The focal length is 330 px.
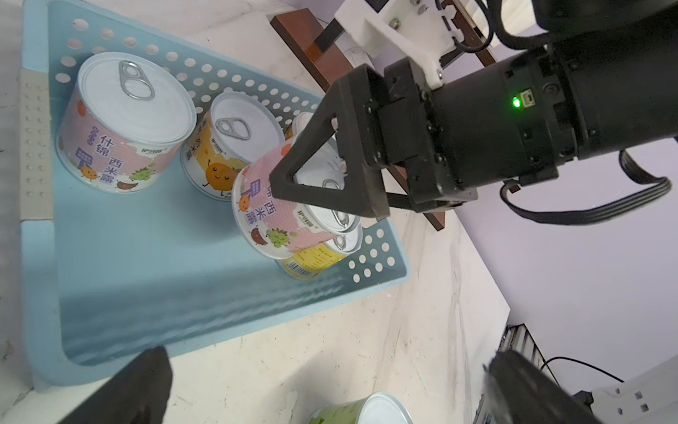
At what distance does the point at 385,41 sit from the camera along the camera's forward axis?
198mm

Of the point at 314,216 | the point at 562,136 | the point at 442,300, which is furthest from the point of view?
the point at 442,300

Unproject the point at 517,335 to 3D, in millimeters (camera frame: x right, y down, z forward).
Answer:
(368, 235, 721)

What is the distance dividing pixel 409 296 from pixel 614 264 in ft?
1.50

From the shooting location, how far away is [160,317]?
9.34 inches

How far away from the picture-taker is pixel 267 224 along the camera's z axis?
0.739 ft

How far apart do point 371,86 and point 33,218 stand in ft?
0.51

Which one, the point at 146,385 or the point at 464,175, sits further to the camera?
the point at 464,175

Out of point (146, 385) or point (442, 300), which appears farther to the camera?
point (442, 300)

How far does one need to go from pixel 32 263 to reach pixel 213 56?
196 millimetres

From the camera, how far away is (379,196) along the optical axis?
6.19 inches

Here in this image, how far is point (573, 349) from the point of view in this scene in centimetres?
71.9

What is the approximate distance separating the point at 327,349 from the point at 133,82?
27.2 centimetres

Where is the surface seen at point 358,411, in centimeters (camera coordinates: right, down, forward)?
(1.3, 13.4, 25.5)

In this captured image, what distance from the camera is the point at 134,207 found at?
253 mm

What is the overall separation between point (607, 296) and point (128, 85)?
836 millimetres

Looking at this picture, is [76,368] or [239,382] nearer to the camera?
[76,368]

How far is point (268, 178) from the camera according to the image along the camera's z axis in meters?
0.22

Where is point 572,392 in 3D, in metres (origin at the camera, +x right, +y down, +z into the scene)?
(0.489, 0.350, 0.741)

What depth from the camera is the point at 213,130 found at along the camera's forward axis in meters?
0.27

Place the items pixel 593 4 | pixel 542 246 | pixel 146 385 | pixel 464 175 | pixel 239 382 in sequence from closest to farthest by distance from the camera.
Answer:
1. pixel 146 385
2. pixel 593 4
3. pixel 464 175
4. pixel 239 382
5. pixel 542 246

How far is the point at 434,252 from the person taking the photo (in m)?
0.61

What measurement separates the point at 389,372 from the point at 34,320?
13.18 inches
